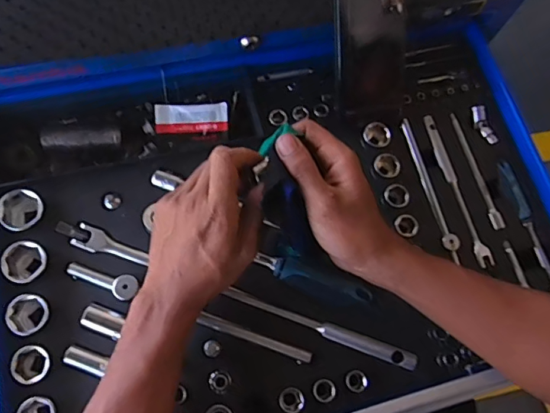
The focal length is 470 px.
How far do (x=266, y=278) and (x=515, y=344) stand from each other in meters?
0.229

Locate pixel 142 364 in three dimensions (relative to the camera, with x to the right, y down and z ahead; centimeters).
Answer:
(-10.3, 12.3, 36.8)

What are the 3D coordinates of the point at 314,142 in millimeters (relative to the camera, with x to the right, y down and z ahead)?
(34, -56, 412)

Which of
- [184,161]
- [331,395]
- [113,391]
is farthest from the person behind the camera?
[184,161]

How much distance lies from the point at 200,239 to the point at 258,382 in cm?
15.8

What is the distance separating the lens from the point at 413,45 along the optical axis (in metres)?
0.567

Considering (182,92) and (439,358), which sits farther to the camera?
(182,92)

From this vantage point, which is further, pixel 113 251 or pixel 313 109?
pixel 313 109

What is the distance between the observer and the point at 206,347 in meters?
0.446

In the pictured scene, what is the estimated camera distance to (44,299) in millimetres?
436

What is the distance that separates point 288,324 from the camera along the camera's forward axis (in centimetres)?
46.4

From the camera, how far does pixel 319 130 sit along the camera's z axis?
16.35 inches

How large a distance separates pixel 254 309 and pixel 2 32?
0.349 metres

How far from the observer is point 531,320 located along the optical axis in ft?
1.258

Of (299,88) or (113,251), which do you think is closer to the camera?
(113,251)

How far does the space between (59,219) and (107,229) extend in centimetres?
4.7

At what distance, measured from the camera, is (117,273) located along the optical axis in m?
0.459

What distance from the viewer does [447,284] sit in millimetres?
401

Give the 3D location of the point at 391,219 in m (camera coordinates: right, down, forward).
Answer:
(0.126, 0.014, 0.508)

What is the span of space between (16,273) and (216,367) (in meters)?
0.214

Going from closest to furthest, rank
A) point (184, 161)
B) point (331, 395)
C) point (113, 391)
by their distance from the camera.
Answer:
point (113, 391)
point (331, 395)
point (184, 161)

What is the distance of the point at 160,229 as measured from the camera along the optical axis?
40.1 cm

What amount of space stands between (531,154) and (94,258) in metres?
0.493
